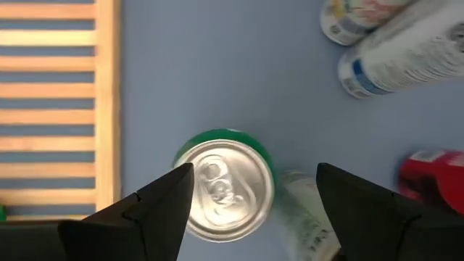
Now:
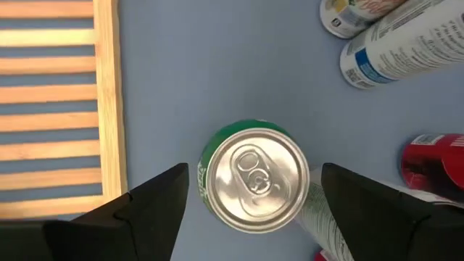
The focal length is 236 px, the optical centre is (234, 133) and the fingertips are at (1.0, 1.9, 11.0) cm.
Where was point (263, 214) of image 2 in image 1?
[226, 224]
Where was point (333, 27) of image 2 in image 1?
[332, 34]
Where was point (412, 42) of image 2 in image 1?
[403, 55]
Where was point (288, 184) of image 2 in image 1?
[252, 196]
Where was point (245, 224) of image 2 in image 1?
[208, 232]
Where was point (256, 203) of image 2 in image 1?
[218, 212]
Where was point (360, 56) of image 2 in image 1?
[356, 65]
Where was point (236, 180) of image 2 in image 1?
[200, 189]
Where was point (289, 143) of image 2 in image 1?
[255, 156]
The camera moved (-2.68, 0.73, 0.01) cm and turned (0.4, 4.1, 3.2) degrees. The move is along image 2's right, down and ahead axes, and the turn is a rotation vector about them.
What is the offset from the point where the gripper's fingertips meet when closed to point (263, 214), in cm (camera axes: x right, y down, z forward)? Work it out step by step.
Same point in image 1: (226, 224)
Lens distortion: small
Without the rotation = (226, 224) rotated by (-0.4, -4.1, -3.2) degrees = (214, 227)
Shift in x = 214 - 263 = -49 px
Pixels from centre = 214 - 234 = -20 px
Depth = (focal length × move right - pixels from centre × move ahead) / shift = (236 × (-2.68) - (-20) × 0.01) / (-49) = (-632.48 - (-0.2)) / (-49) = -632.28 / (-49) = 12.9 cm
Right of the camera = (x - centre x) × depth / focal length = (263 - 234) × 12.9 / 236 = 1.6 cm
Down from the camera = (y - centre y) × depth / focal length = (214 - 133) × 12.9 / 236 = 4.4 cm
Offset = (right, down, depth) - fingertips = (1.6, 4.4, 12.9) - (1.0, 1.9, 11.0) = (0.6, 2.5, 1.9) cm
Between the fingers? no
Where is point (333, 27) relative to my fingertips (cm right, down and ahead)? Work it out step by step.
Same point in image 1: (332, 34)
Lens distortion: small
Without the rotation = (332, 34) rotated by (-0.4, -4.1, -3.2) degrees = (307, 34)
Shift in x = 307 - 333 = -26 px
Pixels from centre = 307 - 234 = 73 px
Depth = (focal length × move right - pixels from centre × move ahead) / shift = (236 × (-2.68) - 73 × 0.01) / (-26) = (-632.48 - 0.73) / (-26) = -633.21 / (-26) = 24.4 cm
Right of the camera = (x - centre x) × depth / focal length = (333 - 234) × 24.4 / 236 = 10.2 cm
Down from the camera = (y - centre y) × depth / focal length = (27 - 133) × 24.4 / 236 = -11.0 cm
Offset = (right, down, depth) - fingertips = (10.2, -11.0, 24.4) - (1.0, 1.9, 11.0) = (9.2, -12.9, 13.4) cm
Between the fingers? no
